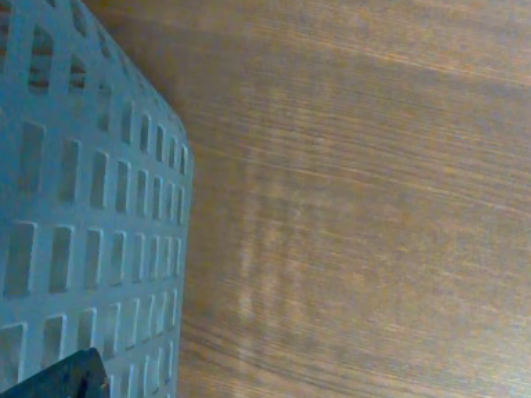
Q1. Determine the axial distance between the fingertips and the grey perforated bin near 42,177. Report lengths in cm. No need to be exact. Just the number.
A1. 8

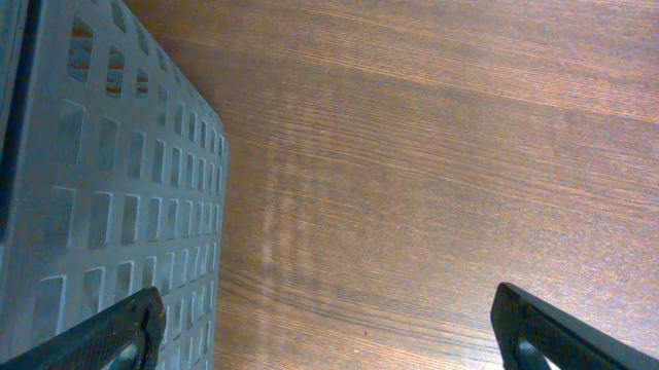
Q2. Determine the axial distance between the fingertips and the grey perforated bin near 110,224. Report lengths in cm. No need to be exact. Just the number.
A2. 7

